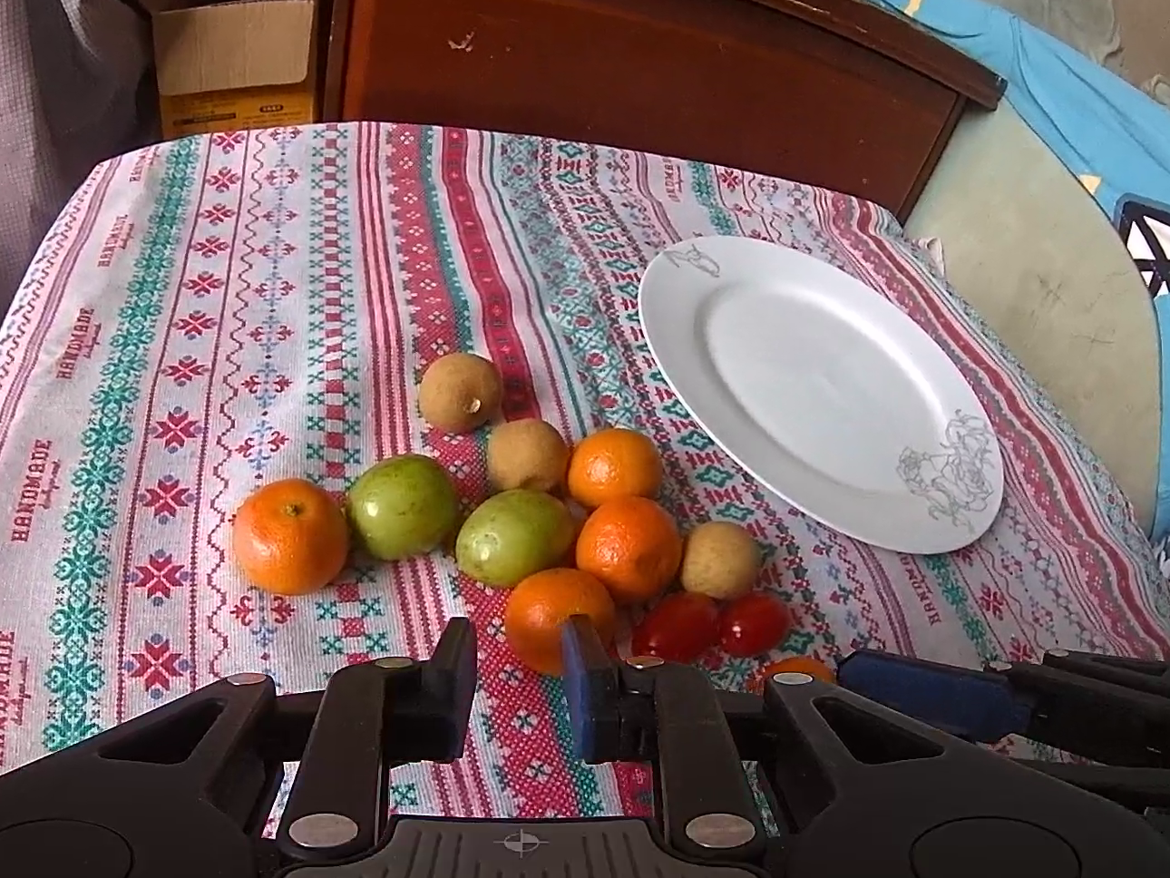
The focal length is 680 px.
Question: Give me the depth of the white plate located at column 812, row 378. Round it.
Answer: Close to 0.30 m.

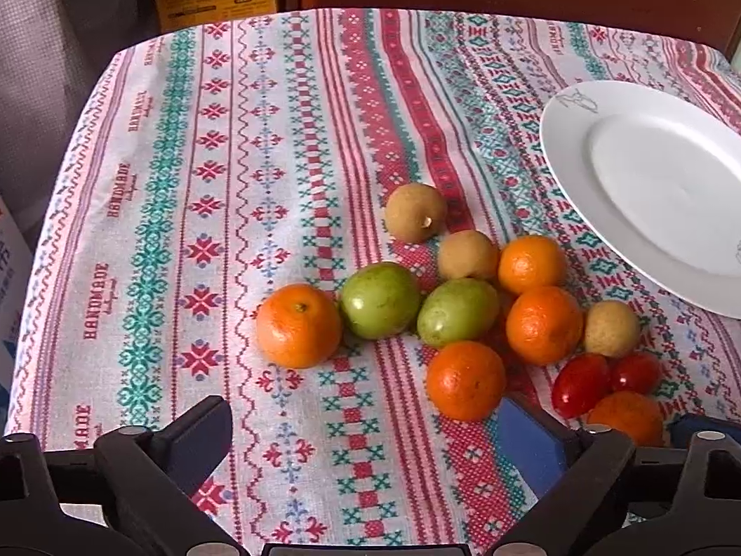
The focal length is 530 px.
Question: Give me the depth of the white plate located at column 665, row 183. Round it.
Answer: Close to 0.29 m.

